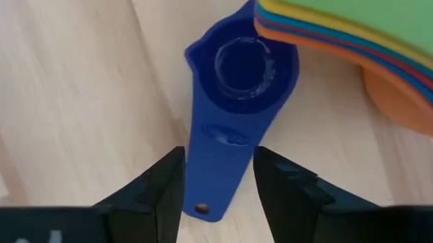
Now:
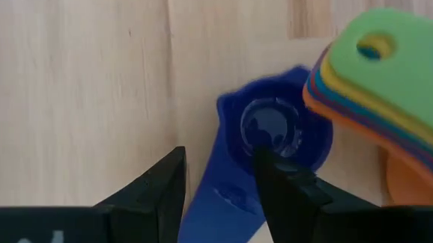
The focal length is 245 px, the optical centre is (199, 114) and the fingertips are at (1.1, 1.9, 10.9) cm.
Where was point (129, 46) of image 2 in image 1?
[100, 28]
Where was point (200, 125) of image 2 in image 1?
[182, 81]
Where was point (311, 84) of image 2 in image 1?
[257, 13]
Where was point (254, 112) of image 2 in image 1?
[225, 55]
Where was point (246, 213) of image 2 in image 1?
[237, 146]
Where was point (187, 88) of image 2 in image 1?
[162, 50]
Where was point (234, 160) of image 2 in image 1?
[216, 104]
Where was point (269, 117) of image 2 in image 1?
[239, 56]
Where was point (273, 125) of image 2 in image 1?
[244, 63]
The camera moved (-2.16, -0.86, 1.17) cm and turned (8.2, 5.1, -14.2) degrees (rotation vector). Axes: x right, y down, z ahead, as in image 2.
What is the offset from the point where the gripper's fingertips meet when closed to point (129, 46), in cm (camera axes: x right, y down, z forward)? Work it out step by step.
In image 1: (100, 28)
Lens distortion: small
Corrected for the turn = (100, 28) rotated by (-8.2, -5.1, 14.2) degrees = (99, 39)
Shift in x = 99 - 129 = -30 px
Pixels from centre = 99 - 199 = -100 px
Depth = (focal length · move right - pixels from centre · move ahead) / shift = (245 · (-2.16) - (-100) · 1.17) / (-30) = (-529.2 - (-117)) / (-30) = -412.2 / (-30) = 13.7 cm
Right of the camera = (x - centre x) · depth / focal length = (129 - 199) · 13.7 / 245 = -3.9 cm
Down from the camera = (y - centre y) · depth / focal length = (46 - 114) · 13.7 / 245 = -3.8 cm
Offset = (right, down, depth) - fingertips = (-3.9, -3.8, 13.7) - (1.1, 1.9, 10.9) = (-5.0, -5.7, 2.8) cm
Would the fingertips close on that exact spot? no
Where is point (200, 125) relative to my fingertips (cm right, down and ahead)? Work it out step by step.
In image 1: (182, 81)
Lens distortion: small
Corrected for the turn = (182, 81) rotated by (-8.2, -5.1, 14.2) degrees = (165, 110)
Shift in x = 165 - 200 = -35 px
Pixels from centre = 165 - 199 = -34 px
Depth = (focal length · move right - pixels from centre · move ahead) / shift = (245 · (-2.16) - (-34) · 1.17) / (-35) = (-529.2 - (-39.78)) / (-35) = -489.42 / (-35) = 14.0 cm
Right of the camera = (x - centre x) · depth / focal length = (200 - 199) · 14.0 / 245 = 0.1 cm
Down from the camera = (y - centre y) · depth / focal length = (125 - 114) · 14.0 / 245 = 0.6 cm
Offset = (right, down, depth) - fingertips = (0.1, 0.6, 14.0) - (1.1, 1.9, 10.9) = (-1.0, -1.3, 3.1) cm
Would the fingertips close on that exact spot? no
